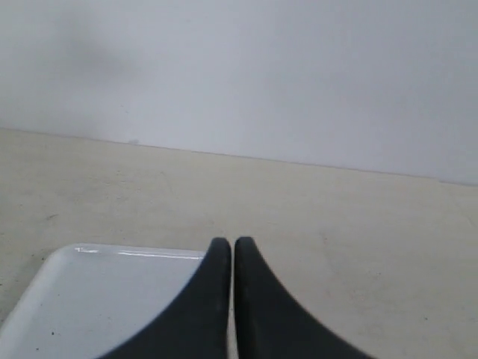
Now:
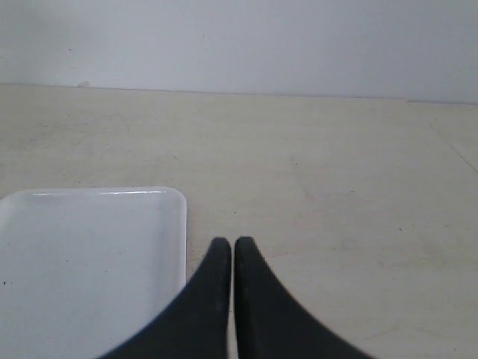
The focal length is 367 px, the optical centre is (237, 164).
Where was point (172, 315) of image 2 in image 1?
on the gripper
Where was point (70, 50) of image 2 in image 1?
[125, 111]
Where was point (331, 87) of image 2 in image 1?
[363, 161]
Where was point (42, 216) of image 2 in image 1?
[90, 270]
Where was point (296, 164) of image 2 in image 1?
[325, 239]
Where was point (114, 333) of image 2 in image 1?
out of view
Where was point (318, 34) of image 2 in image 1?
[352, 113]
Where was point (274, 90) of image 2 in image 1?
[307, 159]
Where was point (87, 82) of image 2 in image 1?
[135, 140]
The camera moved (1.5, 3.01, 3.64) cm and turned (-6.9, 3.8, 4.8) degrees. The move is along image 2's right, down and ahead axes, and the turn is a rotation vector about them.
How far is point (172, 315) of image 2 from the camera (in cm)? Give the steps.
Match in image 1: it moves with the camera, so can't triangulate
Depth ≈ 7.3 cm
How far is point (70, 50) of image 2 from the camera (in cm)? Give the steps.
Match in image 1: (125, 111)
Lens distortion: small
With the camera's turn undone = (125, 111) rotated by (6.9, -3.8, -4.8) degrees = (89, 74)
Shift in y = 74 − 50 = 24 px
Pixels from centre = 74 − 164 = -90 px
Depth = (focal length × move down − pixels from centre × move ahead) ÷ shift = (367 × 3.01 − (-90) × 3.64) ÷ 24 = (1104.67 − (-327.6)) ÷ 24 = 1432.27 ÷ 24 = 59.7 cm
